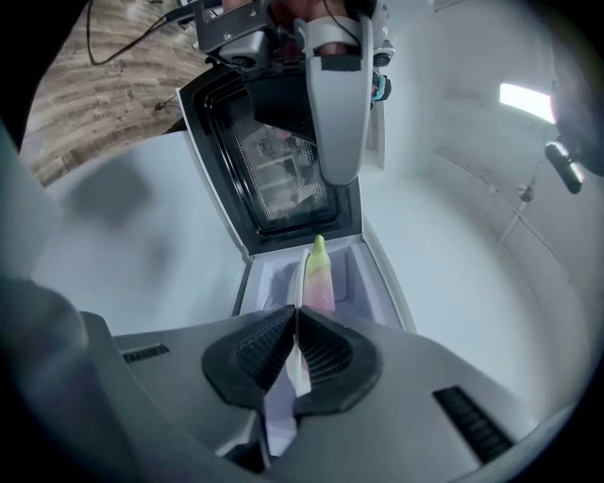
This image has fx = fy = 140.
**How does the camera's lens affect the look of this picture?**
It gives a wide fisheye view, with curved lines and dark corners.

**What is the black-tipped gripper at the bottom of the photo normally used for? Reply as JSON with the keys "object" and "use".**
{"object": "gripper", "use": "grasping and holding objects"}

**How far from the camera would you say the spot at (319,273) is?**
It's about 15.4 centimeters away.

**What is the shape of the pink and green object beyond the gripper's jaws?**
It is long and rounded, narrowing to a thin tip at its green end.

**Where along the depth axis is the point at (227,224), counting from the camera?**
Roughly 26.4 centimeters.

